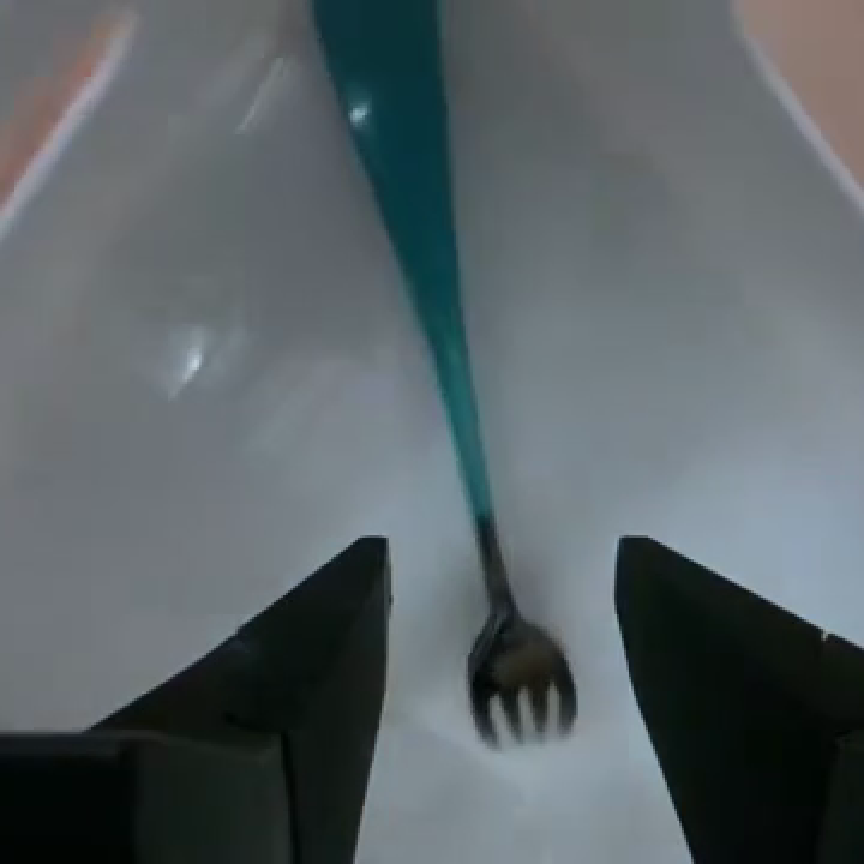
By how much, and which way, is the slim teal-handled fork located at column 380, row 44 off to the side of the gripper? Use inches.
0.8in to the left
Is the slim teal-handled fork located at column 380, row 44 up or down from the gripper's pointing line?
up
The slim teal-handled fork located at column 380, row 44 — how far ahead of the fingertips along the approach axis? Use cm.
3.8cm
